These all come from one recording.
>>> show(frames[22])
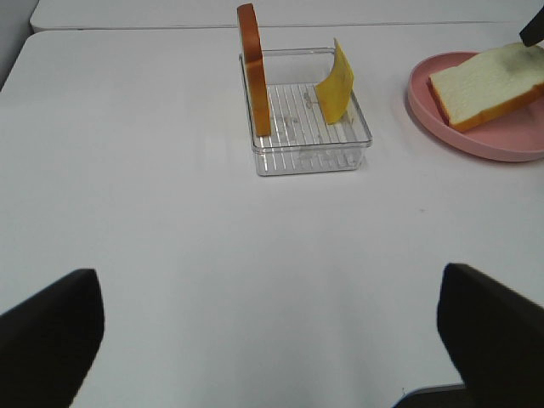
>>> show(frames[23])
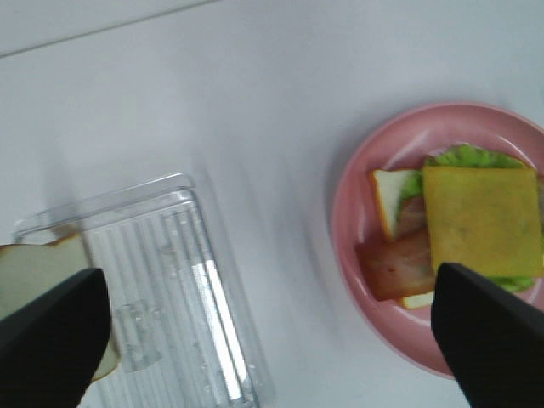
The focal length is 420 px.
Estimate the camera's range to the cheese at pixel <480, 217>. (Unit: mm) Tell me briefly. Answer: Approximately 307 millimeters.
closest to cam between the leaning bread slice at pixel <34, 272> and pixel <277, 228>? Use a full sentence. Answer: The leaning bread slice at pixel <34, 272> is nearer the lens.
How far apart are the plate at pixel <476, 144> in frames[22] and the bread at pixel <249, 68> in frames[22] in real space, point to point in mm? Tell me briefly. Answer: approx 273 millimeters
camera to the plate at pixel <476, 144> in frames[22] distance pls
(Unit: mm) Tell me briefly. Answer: Roughly 485 millimeters from the viewpoint.
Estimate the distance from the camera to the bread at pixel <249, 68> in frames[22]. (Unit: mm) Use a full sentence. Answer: The camera is 444 millimeters from the bread at pixel <249, 68> in frames[22].
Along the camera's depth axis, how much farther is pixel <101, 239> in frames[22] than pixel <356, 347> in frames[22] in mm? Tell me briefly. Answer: Roughly 64 millimeters farther from the camera.
